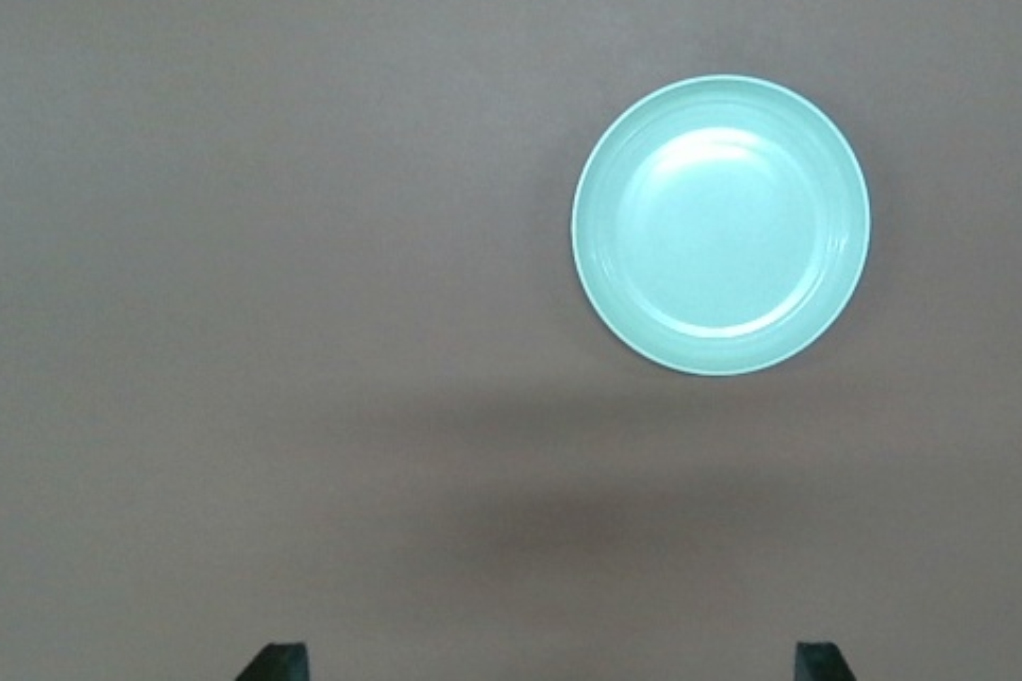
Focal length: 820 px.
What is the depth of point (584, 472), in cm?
59.9
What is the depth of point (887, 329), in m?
0.580
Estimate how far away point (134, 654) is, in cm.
62.8
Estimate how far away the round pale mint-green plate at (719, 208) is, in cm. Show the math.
Physical span ≈ 19.7 cm
Opposite edges: (720, 75), (720, 374)
Span in the image = 374 - 75 = 299 px
Distance from the camera = focal length · physical span / span in the image = 820 · 19.7 / 299 = 54.0 cm
